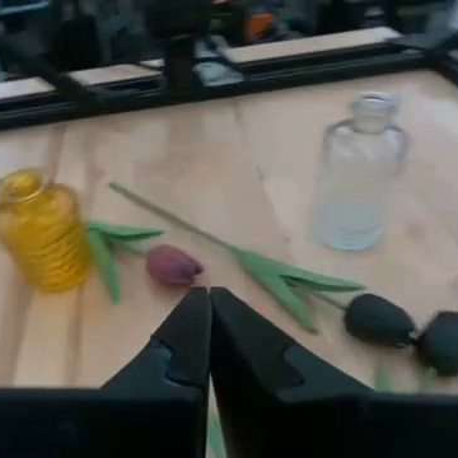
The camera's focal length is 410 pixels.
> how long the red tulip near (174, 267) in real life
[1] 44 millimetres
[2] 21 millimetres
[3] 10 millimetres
1
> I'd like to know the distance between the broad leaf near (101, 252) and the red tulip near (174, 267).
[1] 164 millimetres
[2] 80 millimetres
2
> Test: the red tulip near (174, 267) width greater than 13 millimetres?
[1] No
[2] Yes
2
